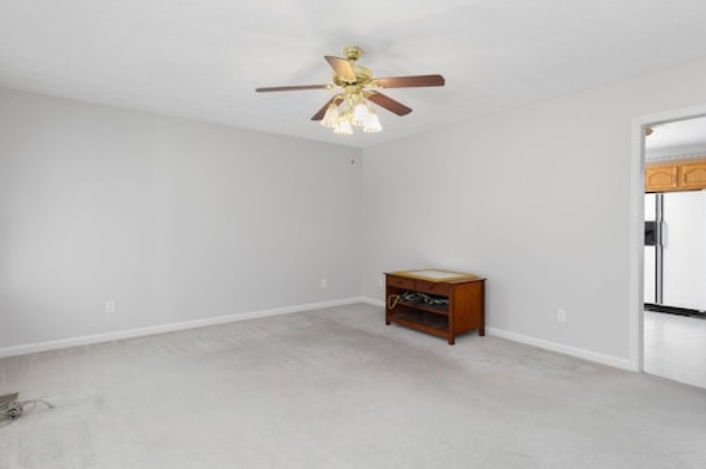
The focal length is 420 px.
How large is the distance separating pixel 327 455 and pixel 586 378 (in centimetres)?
218

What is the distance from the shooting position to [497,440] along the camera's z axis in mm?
2286

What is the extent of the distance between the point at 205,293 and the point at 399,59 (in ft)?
12.0

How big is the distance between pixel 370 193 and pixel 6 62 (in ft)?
13.8

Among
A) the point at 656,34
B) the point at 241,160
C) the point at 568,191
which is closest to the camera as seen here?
the point at 656,34

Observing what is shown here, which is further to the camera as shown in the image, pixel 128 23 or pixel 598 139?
pixel 598 139

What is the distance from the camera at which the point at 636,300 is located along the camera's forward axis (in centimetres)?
326

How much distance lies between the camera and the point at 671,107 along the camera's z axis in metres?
3.01

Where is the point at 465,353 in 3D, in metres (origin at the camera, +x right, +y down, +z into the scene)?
(1.09, 1.13, 3.88)

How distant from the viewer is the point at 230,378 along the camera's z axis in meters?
3.42

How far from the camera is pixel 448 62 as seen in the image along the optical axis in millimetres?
3070

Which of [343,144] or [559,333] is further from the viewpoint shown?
[343,144]

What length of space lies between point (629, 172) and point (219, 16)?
10.8 feet

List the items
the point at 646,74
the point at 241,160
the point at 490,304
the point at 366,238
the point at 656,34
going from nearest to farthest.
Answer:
1. the point at 656,34
2. the point at 646,74
3. the point at 490,304
4. the point at 241,160
5. the point at 366,238

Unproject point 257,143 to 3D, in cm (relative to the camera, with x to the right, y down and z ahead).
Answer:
(-122, -118, 551)

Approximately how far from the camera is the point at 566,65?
3050 millimetres

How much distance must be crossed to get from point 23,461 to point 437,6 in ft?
10.8

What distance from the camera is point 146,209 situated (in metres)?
4.83

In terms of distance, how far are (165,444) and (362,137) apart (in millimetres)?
4350

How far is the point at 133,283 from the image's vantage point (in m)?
4.78

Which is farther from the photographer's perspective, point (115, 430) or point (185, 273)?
point (185, 273)

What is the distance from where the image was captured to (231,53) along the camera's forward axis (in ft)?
10.1

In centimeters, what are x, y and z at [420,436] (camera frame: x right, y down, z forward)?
(40, 117, 238)
